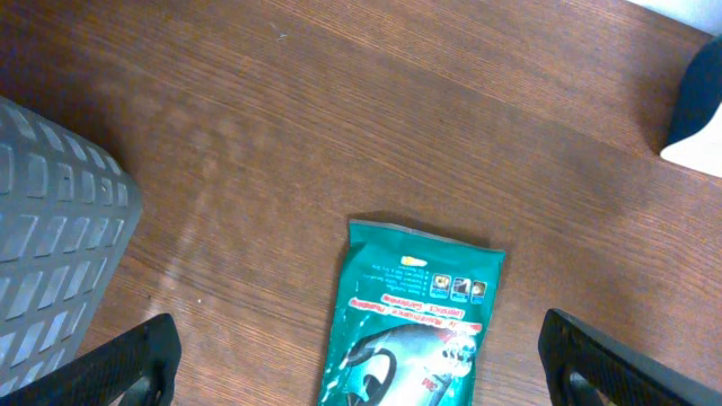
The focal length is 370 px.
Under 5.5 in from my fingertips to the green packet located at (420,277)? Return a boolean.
False

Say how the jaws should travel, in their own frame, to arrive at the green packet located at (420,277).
Right by 2.0 in, then down by 4.8 in, then forward by 7.2 in

